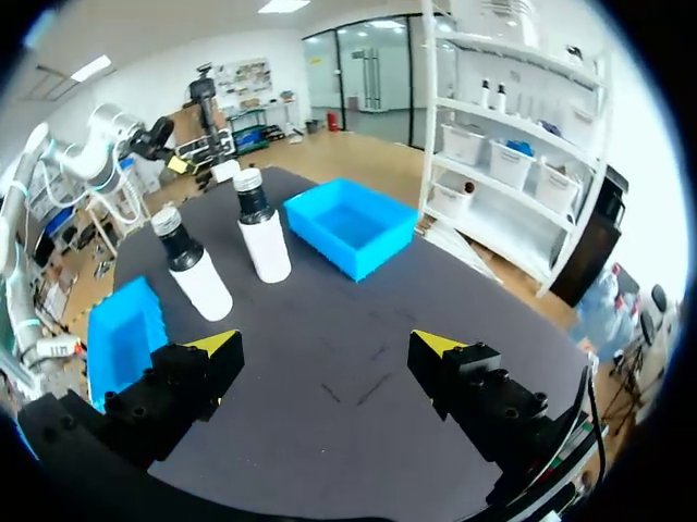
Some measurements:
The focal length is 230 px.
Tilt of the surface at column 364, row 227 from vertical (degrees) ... 87
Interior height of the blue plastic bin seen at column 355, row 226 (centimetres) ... 6.9
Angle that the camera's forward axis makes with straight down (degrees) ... 46
